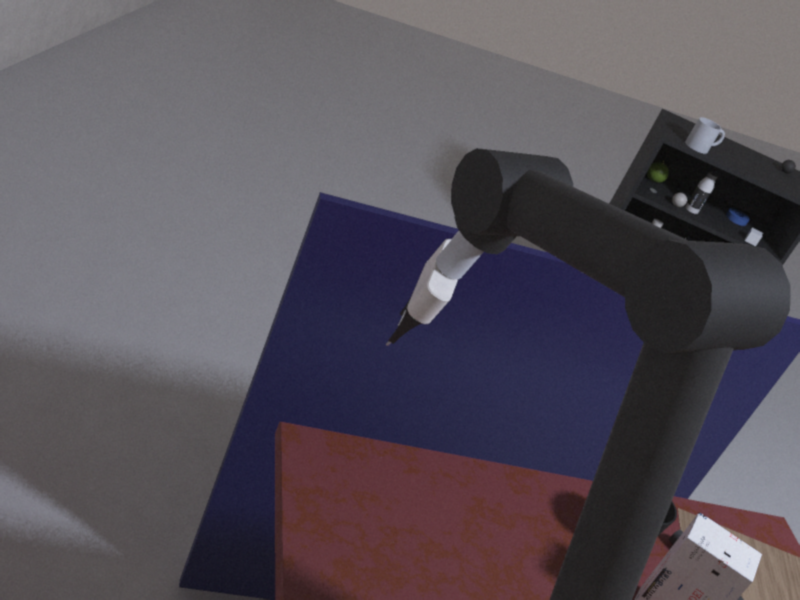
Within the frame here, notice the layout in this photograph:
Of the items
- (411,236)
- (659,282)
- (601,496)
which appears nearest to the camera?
(659,282)

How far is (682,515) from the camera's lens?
1.55 metres

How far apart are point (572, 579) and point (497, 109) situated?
4021 millimetres

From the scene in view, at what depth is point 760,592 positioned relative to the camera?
146.5 cm

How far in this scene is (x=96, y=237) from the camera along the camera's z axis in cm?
275.9

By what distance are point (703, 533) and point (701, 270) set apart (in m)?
0.55

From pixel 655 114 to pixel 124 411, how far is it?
432.2 centimetres

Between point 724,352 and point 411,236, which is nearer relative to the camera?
point 724,352

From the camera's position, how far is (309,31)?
186.62 inches

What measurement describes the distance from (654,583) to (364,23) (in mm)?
4317

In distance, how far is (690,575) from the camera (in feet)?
4.13

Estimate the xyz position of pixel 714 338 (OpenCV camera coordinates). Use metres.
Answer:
(0.285, 0.035, 0.862)

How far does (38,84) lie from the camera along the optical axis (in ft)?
10.99

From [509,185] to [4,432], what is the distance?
56.79 inches

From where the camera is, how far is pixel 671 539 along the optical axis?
147.1 cm

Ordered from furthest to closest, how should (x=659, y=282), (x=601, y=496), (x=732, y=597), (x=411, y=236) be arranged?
(x=411, y=236) → (x=732, y=597) → (x=601, y=496) → (x=659, y=282)

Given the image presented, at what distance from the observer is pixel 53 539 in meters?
1.91

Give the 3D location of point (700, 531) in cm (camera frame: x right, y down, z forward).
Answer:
(39.8, 30.6, 125.9)

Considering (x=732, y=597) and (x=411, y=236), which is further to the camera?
(x=411, y=236)

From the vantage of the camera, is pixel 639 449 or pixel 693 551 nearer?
pixel 639 449

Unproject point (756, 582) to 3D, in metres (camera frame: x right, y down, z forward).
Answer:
(0.554, 0.439, 1.480)

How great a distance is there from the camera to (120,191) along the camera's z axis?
3.00 meters

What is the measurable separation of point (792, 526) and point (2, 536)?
2195mm
